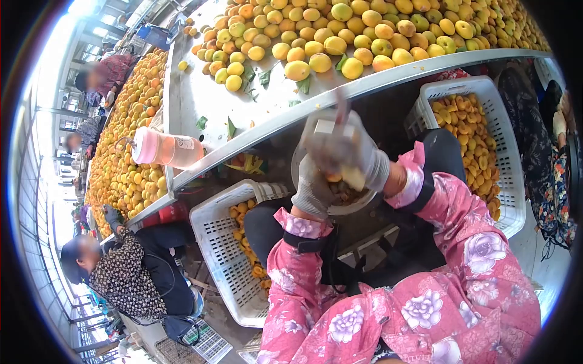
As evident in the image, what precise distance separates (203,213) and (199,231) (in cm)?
7.2

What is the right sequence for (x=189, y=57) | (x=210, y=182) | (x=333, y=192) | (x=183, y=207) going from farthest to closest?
(x=183, y=207) > (x=210, y=182) > (x=189, y=57) > (x=333, y=192)

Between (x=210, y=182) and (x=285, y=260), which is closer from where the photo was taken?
(x=285, y=260)

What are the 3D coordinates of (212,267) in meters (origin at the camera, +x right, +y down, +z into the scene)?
(-0.338, 0.349, 0.622)

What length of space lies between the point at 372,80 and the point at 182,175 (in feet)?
1.43

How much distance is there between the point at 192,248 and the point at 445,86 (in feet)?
4.85

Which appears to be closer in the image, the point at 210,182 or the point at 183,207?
the point at 210,182

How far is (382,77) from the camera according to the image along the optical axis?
0.24 metres

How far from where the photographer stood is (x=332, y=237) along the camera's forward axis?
31.3cm

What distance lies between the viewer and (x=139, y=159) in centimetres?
26.2

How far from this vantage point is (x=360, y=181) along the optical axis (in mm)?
199

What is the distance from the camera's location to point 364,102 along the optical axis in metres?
0.74

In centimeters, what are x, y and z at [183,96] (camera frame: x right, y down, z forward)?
(-37.6, -27.4, 48.5)

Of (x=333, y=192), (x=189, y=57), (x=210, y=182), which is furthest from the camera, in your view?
(x=210, y=182)

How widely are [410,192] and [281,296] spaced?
0.840 ft

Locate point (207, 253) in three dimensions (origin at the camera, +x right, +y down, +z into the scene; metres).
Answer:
(-0.356, 0.292, 0.631)

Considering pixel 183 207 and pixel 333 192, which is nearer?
pixel 333 192

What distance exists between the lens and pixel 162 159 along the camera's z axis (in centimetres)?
34.9

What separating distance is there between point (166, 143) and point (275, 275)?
1.267 feet

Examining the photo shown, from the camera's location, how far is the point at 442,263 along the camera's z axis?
24.5 centimetres

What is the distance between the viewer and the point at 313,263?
0.29 m

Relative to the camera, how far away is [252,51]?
0.35 metres

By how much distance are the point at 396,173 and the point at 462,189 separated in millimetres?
116
